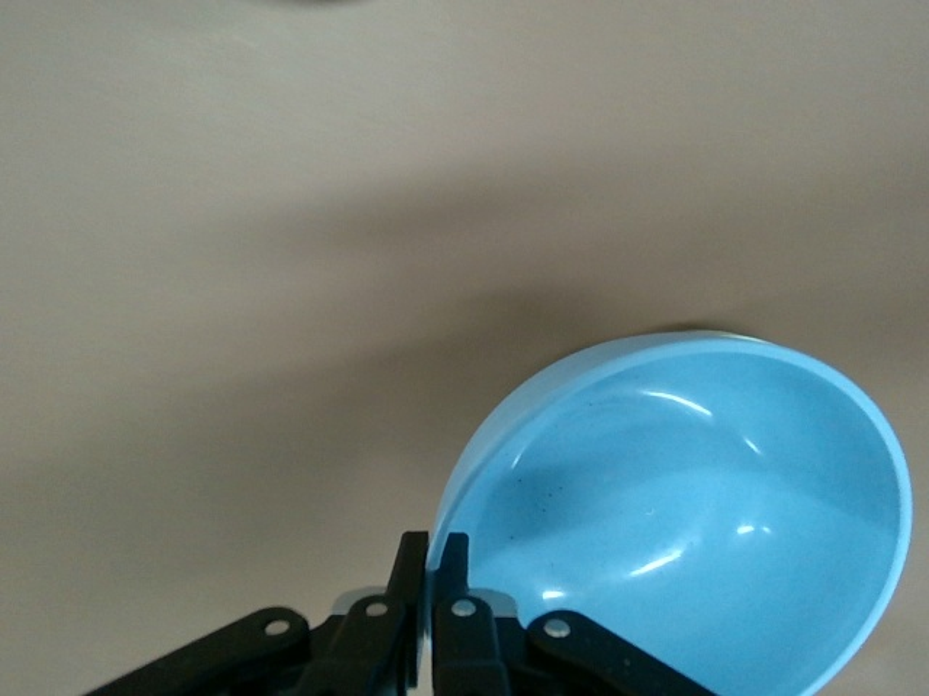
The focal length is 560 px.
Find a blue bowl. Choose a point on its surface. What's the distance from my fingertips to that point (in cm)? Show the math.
Where the fingertips would meet: pixel (433, 566), depth ~ 16.4 cm
Blue bowl: pixel (691, 489), depth ~ 18.7 cm
Ahead = object depth - fingertip depth = 18.7 - 16.4 = 2.3 cm
Right of the fingertips ~ 8.5 cm
Down from the fingertips ~ -1.7 cm
Straight-line distance = sqrt(ahead**2 + right**2 + down**2) = sqrt(2.3**2 + 8.5**2 + (-1.7)**2) = 9.0 cm
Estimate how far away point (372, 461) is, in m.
0.359
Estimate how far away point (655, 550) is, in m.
0.190
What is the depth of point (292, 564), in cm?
38.0
